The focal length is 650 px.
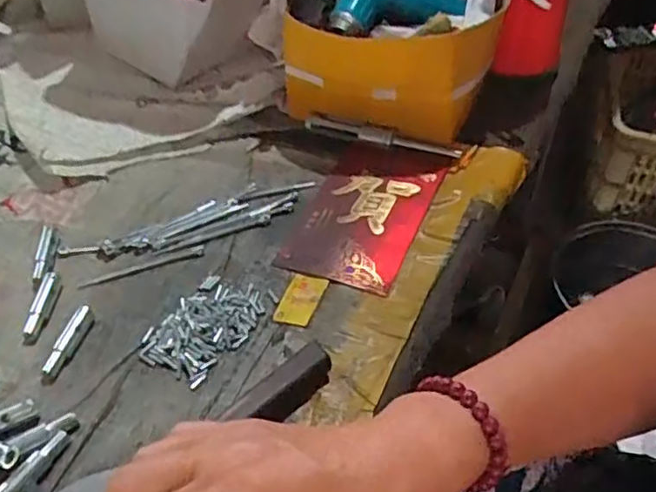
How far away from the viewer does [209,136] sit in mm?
579

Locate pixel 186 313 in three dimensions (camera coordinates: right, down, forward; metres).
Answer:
(-0.093, 0.044, 0.427)

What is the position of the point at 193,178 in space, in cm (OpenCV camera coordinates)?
(-11.1, -5.5, 54.5)

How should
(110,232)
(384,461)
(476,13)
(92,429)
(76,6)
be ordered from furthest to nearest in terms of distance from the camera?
(76,6) → (476,13) → (110,232) → (92,429) → (384,461)

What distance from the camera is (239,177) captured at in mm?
541

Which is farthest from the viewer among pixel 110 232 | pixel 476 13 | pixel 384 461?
pixel 476 13

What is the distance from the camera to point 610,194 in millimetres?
1276

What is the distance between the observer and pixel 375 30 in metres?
0.542

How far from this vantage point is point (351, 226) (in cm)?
48.4

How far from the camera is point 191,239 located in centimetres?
48.3

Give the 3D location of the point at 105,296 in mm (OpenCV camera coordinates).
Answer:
(-150, 35, 443)

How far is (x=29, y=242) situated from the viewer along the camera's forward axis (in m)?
0.493

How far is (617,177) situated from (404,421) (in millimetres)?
1109

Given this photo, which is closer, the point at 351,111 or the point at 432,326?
the point at 432,326

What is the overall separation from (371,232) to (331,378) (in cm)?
13.2

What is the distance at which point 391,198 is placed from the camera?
505mm

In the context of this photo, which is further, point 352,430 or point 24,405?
point 24,405

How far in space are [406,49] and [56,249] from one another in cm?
29.8

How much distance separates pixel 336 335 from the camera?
412mm

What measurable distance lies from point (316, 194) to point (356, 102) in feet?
0.315

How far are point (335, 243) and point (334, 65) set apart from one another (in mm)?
155

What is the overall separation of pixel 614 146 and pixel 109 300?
1059 millimetres

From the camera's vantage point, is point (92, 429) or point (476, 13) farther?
point (476, 13)
